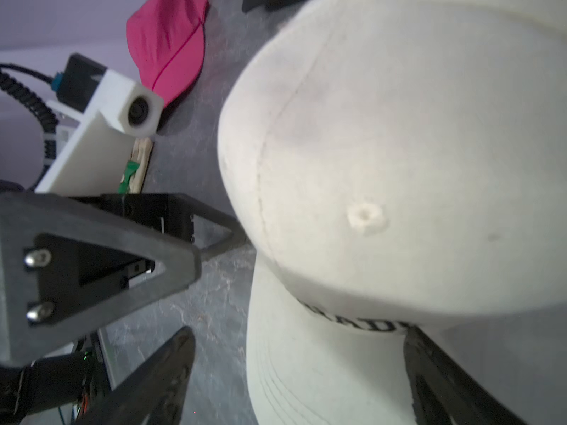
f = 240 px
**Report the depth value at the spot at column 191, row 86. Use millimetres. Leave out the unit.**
372

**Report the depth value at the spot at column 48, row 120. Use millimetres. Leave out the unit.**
147

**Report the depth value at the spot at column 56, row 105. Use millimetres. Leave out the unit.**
137

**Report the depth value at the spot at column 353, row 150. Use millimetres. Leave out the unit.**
65

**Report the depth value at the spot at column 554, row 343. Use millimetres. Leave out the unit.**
87

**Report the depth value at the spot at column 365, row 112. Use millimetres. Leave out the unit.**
64

